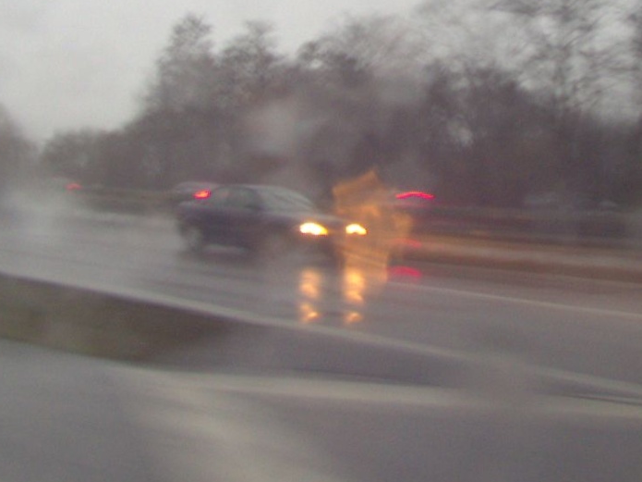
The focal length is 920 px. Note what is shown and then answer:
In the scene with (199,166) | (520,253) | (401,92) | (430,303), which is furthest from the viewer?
(199,166)

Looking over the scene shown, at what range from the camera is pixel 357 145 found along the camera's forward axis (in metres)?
50.7

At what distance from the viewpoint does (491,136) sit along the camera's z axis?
50.0 m

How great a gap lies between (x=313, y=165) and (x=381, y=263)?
3111 centimetres

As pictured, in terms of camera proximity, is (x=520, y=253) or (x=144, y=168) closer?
(x=520, y=253)

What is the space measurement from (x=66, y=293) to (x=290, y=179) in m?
39.6

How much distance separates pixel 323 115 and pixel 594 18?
15148mm

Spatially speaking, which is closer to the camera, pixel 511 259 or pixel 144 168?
pixel 511 259

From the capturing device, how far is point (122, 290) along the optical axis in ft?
42.4

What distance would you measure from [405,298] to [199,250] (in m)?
6.90

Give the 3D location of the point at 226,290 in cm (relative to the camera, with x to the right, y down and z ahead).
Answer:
(-136, 66, 1344)

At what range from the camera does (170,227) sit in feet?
63.3

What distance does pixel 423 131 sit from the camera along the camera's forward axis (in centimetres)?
5669

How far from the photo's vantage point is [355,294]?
44.0ft

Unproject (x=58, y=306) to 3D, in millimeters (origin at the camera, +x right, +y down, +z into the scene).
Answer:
(-3118, 740, 11184)

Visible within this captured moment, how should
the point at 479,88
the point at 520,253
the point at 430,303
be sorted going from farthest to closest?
the point at 479,88 → the point at 520,253 → the point at 430,303

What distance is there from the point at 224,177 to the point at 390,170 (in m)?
24.6

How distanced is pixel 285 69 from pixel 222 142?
11739 mm

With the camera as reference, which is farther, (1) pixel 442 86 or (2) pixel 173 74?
(2) pixel 173 74

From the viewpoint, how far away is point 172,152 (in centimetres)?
6945

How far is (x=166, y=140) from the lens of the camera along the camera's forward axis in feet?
225

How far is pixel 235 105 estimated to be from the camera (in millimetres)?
69534

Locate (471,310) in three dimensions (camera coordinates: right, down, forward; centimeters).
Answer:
(194, 85, 1188)
